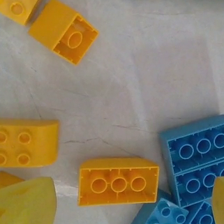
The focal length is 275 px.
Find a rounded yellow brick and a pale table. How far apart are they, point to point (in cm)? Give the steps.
Rounded yellow brick: at (14, 141), depth ≈ 19.5 cm
Pale table: at (143, 58), depth ≈ 22.9 cm
Gap in the image plane ≈ 11.2 cm
Depth gap = 22.9 - 19.5 = 3.4 cm
Straight-line distance = sqrt(gap in the image plane^2 + depth gap^2) = sqrt(11.2^2 + 3.4^2) = 11.7 cm
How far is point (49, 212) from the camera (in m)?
0.087
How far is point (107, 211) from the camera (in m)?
0.241
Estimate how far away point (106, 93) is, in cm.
22.6
